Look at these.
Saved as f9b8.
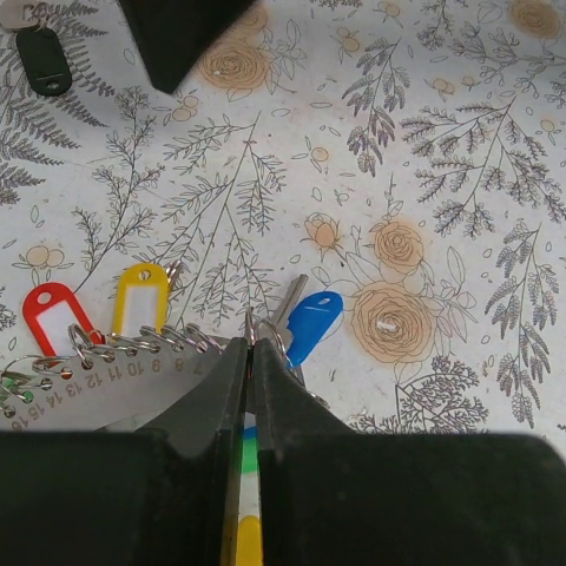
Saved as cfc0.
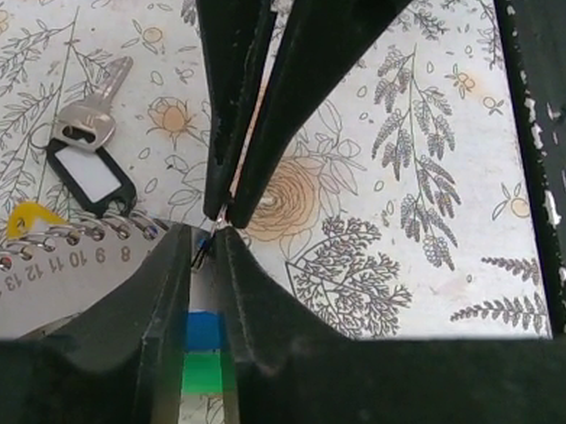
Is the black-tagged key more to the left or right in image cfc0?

left

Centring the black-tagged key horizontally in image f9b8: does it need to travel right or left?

right

